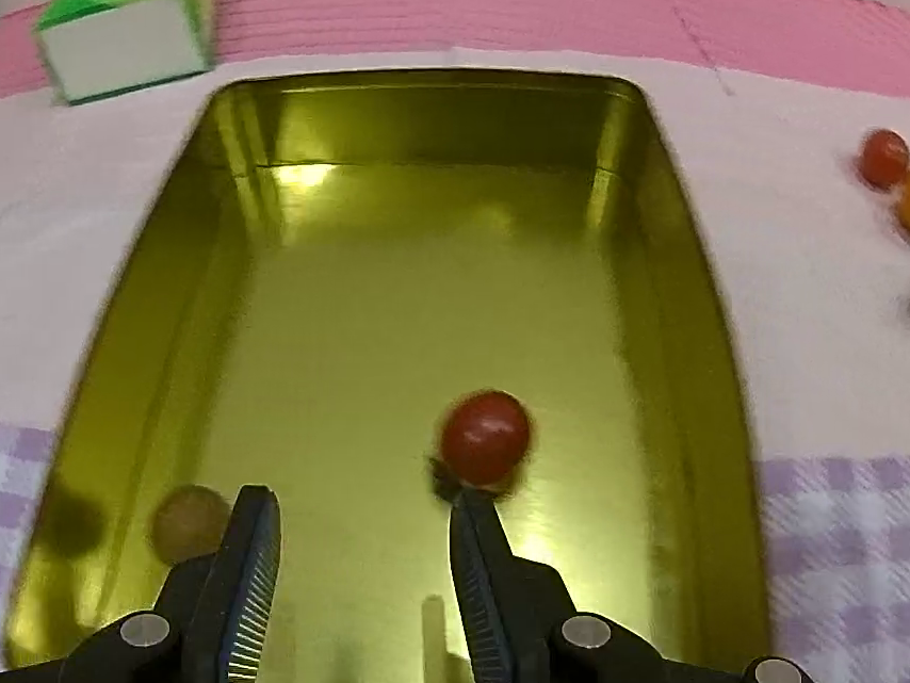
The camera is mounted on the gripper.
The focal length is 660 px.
| nearer to lens (the red tomato @ (484, 438) / the green tissue box @ (134, 14)) | the red tomato |
| camera range to the gold metal tray @ (354, 255) | 9.9 inches |
| range the gold metal tray @ (354, 255) to the green tissue box @ (134, 14) | 8.1 inches |
| the red tomato @ (484, 438) - width | 0.9 inches |
